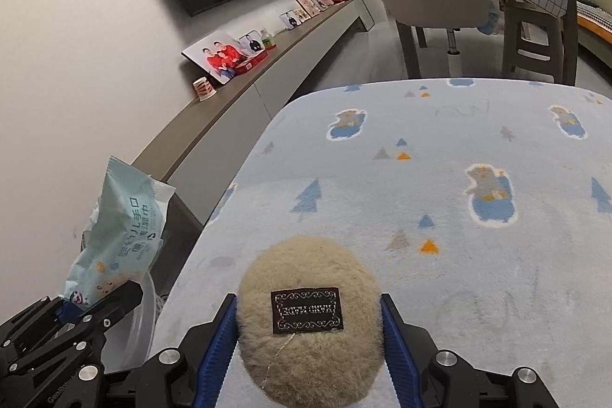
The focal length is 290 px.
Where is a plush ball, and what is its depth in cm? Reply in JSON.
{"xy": [307, 371], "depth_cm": 9.5}
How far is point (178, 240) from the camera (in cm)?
105.2
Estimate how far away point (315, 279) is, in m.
0.108
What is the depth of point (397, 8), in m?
0.674
